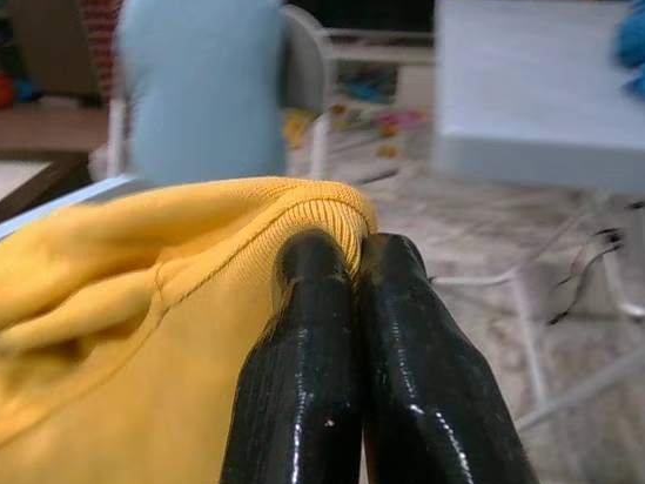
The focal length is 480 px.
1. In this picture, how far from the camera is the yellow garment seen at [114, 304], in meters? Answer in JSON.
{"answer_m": 0.147}
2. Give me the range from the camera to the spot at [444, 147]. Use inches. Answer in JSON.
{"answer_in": 17.2}
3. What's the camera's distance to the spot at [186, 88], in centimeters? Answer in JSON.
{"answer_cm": 84.6}
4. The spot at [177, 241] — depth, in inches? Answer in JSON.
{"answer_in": 5.5}
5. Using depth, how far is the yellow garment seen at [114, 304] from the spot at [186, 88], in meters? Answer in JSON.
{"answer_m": 0.779}
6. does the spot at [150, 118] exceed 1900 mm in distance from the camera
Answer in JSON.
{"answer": false}
